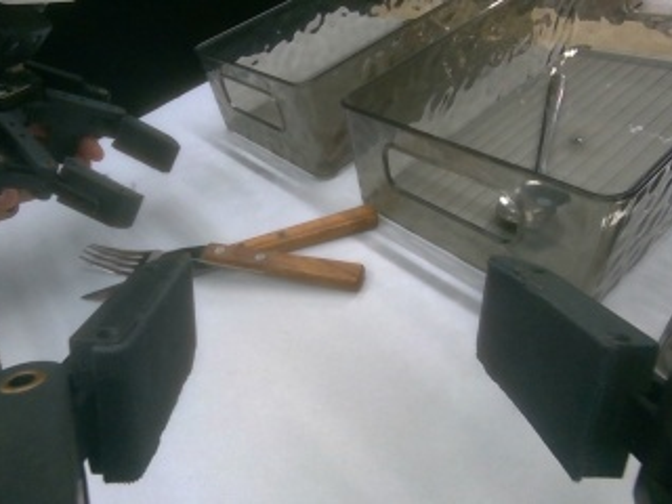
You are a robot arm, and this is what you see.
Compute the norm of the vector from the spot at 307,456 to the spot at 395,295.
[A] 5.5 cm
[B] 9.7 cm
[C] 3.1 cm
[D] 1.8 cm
B
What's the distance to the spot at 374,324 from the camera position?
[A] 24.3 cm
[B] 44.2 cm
A
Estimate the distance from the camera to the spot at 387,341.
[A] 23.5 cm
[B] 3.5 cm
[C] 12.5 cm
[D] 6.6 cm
A
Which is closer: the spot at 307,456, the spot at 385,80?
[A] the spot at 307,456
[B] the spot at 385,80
A
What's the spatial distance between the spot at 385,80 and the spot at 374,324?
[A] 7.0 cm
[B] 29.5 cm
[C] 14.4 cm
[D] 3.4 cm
C
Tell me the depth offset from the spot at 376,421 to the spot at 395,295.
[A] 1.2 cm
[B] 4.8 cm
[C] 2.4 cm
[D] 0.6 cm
B
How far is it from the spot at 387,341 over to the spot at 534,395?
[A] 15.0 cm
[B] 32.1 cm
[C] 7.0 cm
A
